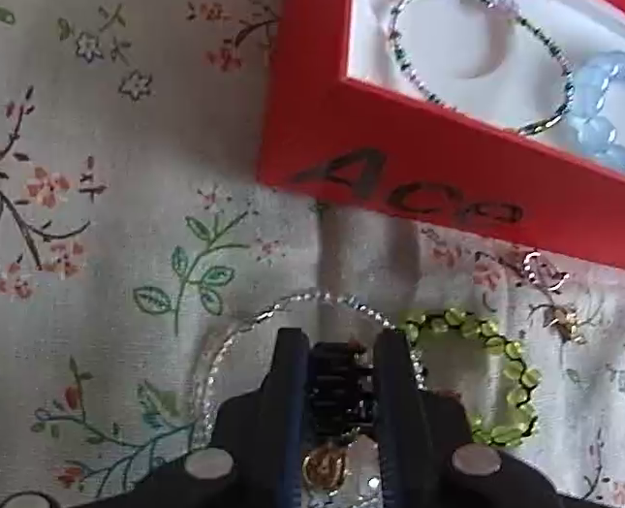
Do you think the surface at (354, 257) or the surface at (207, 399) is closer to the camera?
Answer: the surface at (207, 399)
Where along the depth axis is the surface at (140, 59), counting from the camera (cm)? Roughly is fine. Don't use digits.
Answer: sixteen centimetres
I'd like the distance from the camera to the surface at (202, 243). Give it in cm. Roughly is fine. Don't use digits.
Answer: sixteen centimetres
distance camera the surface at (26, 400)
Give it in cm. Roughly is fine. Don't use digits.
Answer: thirteen centimetres
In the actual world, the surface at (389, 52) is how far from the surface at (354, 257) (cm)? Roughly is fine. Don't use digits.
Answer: six centimetres
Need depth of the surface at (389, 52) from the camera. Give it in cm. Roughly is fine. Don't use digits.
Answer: fifteen centimetres
